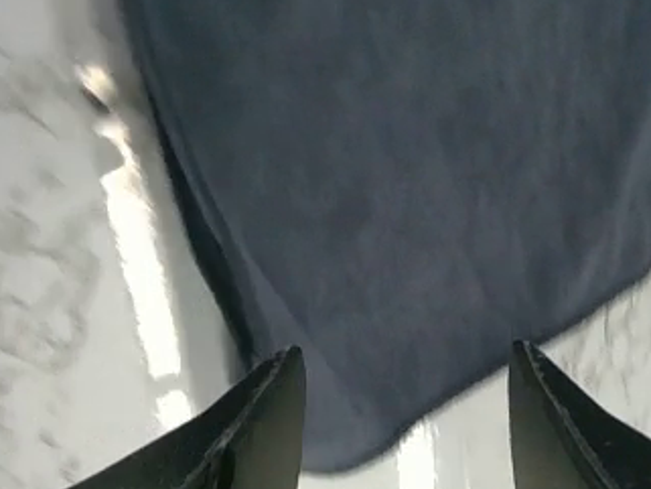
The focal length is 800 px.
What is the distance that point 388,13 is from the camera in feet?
0.81

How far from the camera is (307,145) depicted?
0.24 m

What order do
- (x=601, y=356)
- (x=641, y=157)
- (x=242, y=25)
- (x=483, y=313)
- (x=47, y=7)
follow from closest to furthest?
(x=47, y=7) < (x=242, y=25) < (x=483, y=313) < (x=641, y=157) < (x=601, y=356)

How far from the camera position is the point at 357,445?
0.961ft

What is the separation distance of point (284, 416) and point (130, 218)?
4.60 inches

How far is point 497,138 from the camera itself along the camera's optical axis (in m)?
0.28

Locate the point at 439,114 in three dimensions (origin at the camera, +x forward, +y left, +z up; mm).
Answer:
(266, -38, 44)

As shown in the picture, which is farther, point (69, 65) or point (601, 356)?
point (601, 356)

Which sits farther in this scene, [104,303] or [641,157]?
[641,157]

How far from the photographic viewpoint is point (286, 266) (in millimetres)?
254

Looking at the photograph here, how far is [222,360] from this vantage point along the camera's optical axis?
25.5cm

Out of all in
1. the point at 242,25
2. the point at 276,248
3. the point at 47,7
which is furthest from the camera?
the point at 276,248

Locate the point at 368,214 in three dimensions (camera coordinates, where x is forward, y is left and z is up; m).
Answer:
(0.262, -0.014, 0.010)

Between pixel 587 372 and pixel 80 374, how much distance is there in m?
0.23

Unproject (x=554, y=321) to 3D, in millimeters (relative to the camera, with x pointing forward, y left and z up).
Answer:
(327, -97, -33)

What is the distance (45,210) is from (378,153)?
0.332 feet

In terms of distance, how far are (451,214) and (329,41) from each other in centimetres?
7.7

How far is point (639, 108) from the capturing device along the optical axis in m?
0.32

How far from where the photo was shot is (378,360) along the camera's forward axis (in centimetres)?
28.2

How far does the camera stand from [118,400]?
0.789 feet

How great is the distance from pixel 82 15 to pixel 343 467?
0.18 meters

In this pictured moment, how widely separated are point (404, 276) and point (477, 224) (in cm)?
3.5

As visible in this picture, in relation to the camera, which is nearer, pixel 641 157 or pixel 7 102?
pixel 7 102
